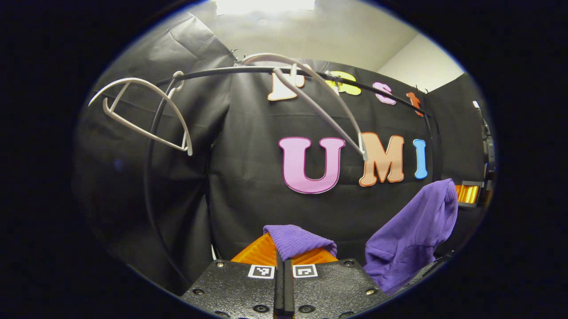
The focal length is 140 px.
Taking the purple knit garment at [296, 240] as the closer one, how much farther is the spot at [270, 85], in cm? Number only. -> 58.1
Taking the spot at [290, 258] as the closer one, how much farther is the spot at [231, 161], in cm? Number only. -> 52.9
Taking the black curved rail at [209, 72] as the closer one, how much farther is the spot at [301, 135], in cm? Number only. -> 43.8
